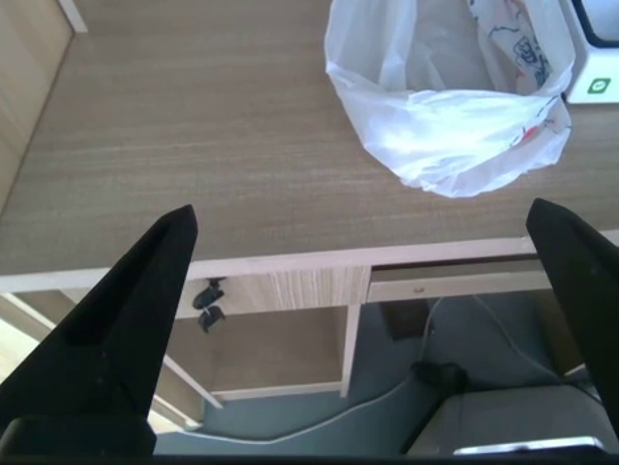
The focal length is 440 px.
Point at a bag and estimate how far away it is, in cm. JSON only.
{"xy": [452, 96], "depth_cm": 31.9}
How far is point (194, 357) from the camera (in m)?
0.773
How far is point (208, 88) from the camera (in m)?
0.460
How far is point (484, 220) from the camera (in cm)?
36.8
